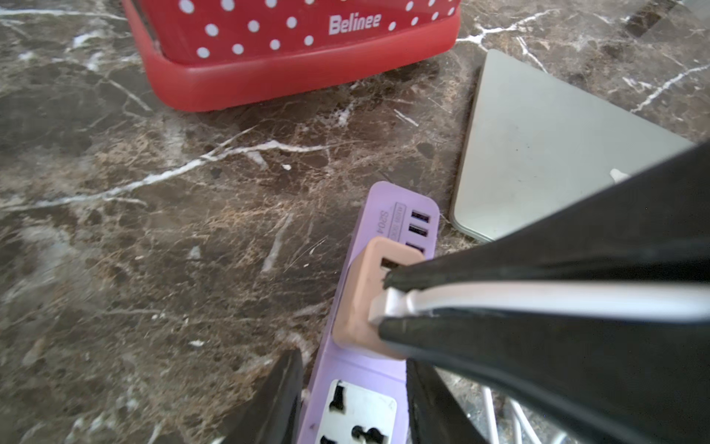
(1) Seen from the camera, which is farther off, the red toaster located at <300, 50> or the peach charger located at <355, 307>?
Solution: red toaster
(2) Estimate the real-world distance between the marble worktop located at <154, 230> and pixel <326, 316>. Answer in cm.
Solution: 12.2
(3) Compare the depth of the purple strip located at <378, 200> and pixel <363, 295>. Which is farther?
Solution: purple strip located at <378, 200>
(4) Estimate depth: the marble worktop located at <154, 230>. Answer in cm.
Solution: 15.9
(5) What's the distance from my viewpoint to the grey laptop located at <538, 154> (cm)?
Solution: 22.5
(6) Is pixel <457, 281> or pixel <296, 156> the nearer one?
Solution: pixel <457, 281>
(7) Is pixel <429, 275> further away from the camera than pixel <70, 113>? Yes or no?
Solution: no
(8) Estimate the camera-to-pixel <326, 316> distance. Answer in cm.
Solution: 15.9
